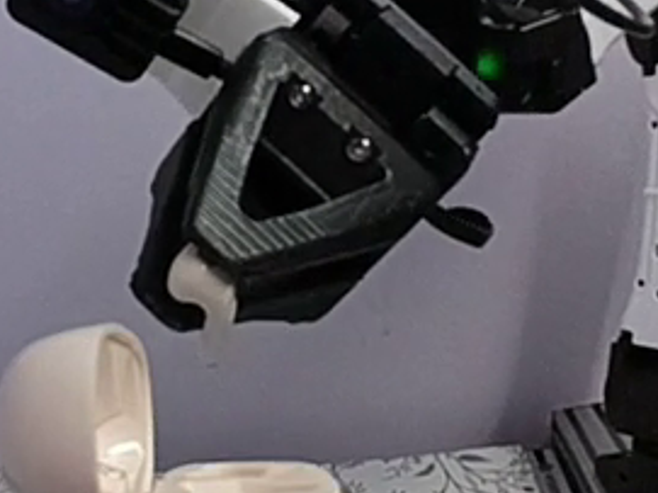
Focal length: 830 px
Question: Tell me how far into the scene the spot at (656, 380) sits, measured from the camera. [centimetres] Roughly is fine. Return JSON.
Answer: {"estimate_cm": 53}

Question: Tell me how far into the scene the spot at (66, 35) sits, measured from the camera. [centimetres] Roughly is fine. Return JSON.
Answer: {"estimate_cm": 23}

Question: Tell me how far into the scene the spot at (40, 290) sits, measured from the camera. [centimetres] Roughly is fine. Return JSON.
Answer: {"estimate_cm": 79}

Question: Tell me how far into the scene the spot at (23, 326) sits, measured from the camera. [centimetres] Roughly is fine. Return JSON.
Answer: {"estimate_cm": 80}

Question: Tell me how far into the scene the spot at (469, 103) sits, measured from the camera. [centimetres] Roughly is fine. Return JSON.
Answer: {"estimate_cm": 23}

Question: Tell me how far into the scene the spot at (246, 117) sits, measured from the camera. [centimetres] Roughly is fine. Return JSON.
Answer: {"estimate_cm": 20}

